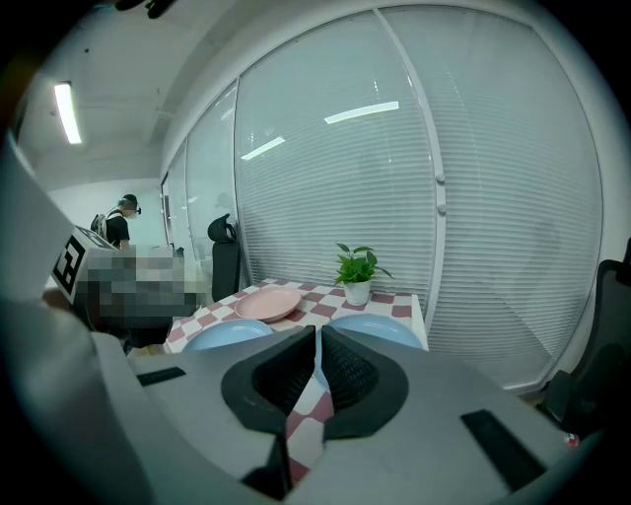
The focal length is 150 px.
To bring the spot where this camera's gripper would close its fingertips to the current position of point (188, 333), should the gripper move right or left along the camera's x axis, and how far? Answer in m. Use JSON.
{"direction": "left", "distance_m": 0.424}

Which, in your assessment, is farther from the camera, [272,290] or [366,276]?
[272,290]

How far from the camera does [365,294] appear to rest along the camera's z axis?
0.50m

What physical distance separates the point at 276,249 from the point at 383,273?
1.943ft

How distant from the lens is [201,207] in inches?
47.80

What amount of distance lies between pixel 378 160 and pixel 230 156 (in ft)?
3.27

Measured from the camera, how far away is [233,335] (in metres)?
0.37

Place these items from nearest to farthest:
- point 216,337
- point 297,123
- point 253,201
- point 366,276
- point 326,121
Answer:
point 216,337 < point 366,276 < point 326,121 < point 297,123 < point 253,201

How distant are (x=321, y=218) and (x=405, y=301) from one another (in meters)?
0.50

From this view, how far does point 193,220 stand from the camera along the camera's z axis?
1.36 metres

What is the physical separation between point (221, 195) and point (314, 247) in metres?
0.88

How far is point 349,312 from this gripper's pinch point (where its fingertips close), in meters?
0.42

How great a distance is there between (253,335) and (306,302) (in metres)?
0.25

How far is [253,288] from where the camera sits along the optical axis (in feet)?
2.48

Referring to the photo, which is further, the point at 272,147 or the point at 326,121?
the point at 272,147

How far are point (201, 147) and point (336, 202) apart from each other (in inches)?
61.22

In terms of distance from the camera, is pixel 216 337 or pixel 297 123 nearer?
pixel 216 337

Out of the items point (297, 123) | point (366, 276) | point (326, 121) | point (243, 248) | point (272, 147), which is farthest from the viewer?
point (243, 248)

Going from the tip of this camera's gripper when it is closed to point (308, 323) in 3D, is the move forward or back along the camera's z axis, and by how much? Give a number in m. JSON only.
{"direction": "forward", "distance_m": 0.336}

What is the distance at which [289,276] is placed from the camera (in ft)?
2.82

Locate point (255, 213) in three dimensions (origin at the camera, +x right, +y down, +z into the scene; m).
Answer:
(-0.381, -0.245, 0.883)

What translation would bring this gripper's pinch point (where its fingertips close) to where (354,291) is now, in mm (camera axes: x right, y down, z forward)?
(137, 81, 387)

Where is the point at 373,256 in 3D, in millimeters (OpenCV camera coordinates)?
(211, 17, 534)

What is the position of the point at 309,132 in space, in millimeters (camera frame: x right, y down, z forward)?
(-36, -584, 610)

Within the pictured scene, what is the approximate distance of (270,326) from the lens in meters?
0.43

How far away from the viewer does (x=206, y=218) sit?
1.19 meters

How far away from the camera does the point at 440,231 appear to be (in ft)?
1.45
